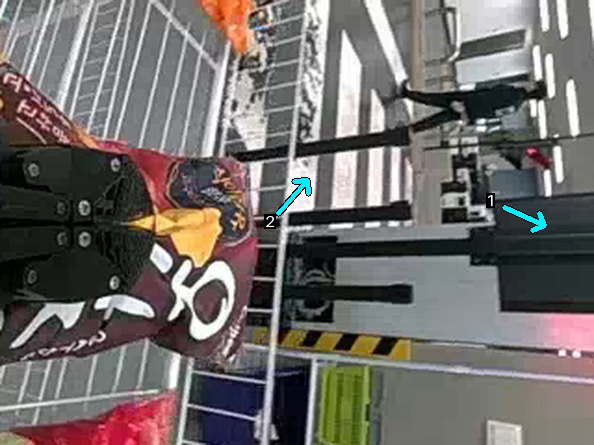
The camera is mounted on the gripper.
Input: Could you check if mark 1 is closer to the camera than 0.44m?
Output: no
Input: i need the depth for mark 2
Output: roughly 2.80m
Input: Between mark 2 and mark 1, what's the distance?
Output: roughly 1.83m
